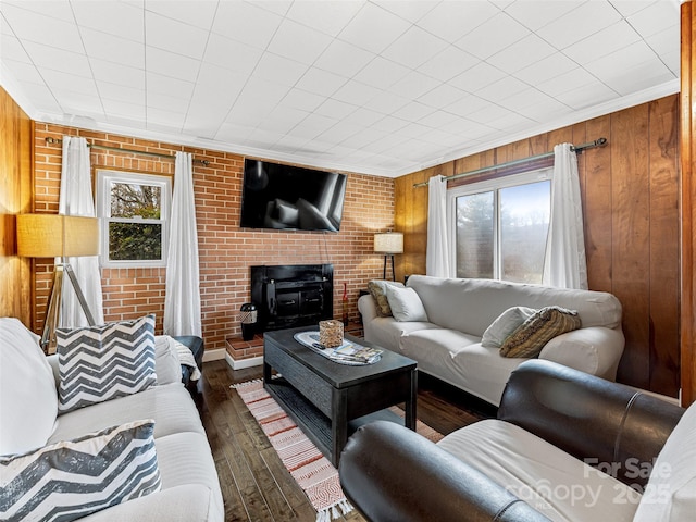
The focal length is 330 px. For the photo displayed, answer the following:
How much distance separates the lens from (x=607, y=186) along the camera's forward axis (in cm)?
273

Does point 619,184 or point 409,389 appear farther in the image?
point 619,184

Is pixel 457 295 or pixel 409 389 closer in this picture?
pixel 409 389

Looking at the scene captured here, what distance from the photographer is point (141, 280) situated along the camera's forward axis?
3.27 meters

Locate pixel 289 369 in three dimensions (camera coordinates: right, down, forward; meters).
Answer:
(-0.42, 0.77, 2.34)

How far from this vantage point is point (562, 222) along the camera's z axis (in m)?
2.91

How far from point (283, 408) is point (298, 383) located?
364 mm

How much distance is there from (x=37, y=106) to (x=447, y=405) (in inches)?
159

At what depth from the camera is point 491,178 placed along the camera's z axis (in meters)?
3.66

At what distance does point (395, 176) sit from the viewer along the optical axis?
16.2 feet

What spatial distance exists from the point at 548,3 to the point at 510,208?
224 centimetres

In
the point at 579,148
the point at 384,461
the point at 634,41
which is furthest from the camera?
the point at 579,148

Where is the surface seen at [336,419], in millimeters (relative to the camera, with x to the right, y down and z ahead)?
(-62, 858, 1772)

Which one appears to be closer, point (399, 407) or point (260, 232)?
point (399, 407)

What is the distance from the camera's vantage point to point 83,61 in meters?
2.04

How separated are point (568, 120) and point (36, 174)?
467 cm

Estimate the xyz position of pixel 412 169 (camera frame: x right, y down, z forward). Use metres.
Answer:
(0.91, -1.29, 4.57)

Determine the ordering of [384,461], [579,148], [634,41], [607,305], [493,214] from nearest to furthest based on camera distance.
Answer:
[384,461] < [634,41] < [607,305] < [579,148] < [493,214]

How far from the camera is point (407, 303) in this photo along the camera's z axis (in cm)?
339

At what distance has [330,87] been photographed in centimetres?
240

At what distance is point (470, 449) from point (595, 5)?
2.16 metres

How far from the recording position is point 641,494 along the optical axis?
40.8 inches

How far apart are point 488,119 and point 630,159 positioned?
1137 millimetres
